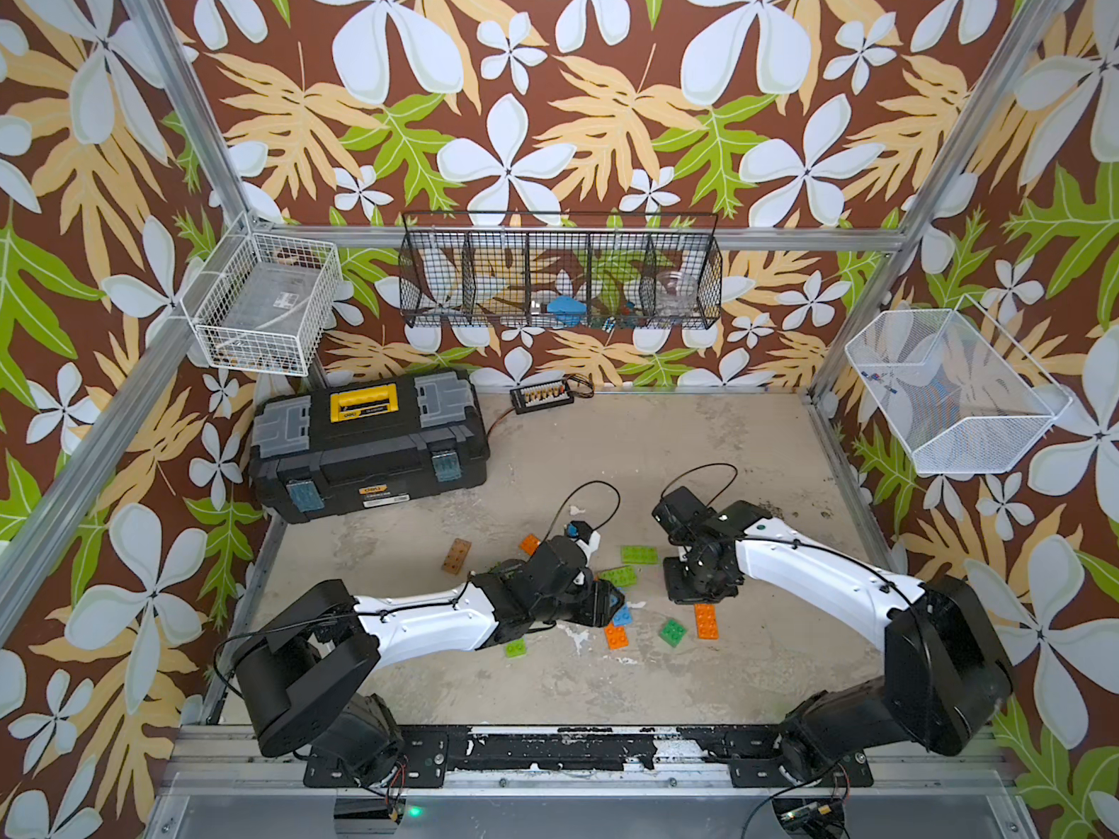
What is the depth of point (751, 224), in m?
0.95
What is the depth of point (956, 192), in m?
0.86
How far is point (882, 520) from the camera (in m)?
1.06
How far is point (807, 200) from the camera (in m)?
0.91
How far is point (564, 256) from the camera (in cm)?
96.6
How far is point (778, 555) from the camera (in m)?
0.56
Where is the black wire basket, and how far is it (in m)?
(509, 269), 1.008 m
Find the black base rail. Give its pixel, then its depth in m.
(768, 756), 0.758 m
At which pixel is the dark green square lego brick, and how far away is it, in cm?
(671, 632), 86.3 cm
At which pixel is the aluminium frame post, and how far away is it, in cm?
(890, 277), 100.3 cm
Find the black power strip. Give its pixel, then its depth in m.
(557, 394), 1.207 m
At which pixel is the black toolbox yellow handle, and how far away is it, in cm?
(336, 449), 90.4 cm
